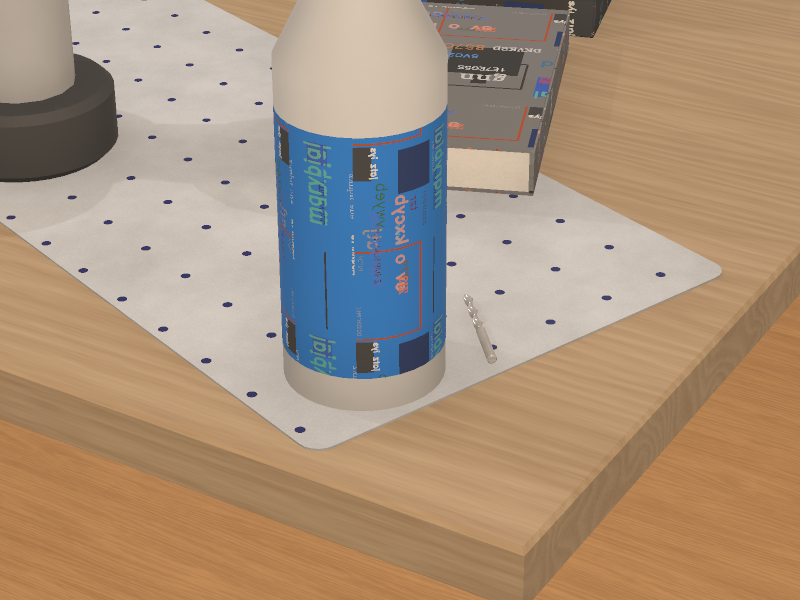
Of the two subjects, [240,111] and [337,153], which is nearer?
[337,153]

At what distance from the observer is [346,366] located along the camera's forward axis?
777 mm

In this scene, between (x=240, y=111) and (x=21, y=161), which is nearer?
(x=21, y=161)

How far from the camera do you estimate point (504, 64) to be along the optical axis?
1.03 m

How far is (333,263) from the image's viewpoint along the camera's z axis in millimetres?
756

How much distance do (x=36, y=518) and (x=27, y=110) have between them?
1257 millimetres

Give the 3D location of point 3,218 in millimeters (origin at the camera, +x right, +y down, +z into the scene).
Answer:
(-185, -38, 931)

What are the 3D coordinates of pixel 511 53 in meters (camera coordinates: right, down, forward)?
(0.058, -0.128, 1.039)

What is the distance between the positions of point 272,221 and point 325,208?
18.5 cm

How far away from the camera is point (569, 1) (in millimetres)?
1112

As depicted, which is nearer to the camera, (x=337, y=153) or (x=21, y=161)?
(x=337, y=153)

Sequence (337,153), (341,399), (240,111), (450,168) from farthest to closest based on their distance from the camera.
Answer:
(240,111), (450,168), (341,399), (337,153)

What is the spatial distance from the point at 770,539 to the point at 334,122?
1.48m

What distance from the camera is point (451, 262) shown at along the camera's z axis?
0.89 m

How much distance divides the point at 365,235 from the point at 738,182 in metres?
0.28

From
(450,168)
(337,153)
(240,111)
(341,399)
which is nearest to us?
(337,153)

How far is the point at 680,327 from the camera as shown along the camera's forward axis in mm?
844

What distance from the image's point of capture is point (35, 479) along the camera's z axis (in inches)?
87.02

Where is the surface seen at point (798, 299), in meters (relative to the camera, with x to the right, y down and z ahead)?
(0.509, -0.001, 2.549)

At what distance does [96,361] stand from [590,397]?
0.667ft

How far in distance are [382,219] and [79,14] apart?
0.46 m

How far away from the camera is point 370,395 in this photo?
2.571 feet

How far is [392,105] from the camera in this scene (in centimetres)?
72.4
